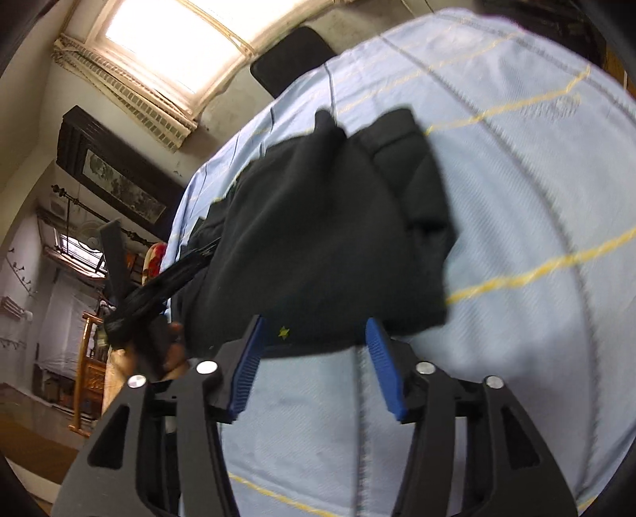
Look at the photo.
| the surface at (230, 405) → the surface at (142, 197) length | 2140 millimeters |
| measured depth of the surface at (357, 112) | 281 millimeters |
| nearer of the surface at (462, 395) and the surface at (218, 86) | the surface at (462, 395) |
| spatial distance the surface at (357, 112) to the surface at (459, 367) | 310 millimeters |
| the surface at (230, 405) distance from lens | 62 millimeters |
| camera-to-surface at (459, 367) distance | 103 millimeters |
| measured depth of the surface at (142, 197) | 1586 millimeters |
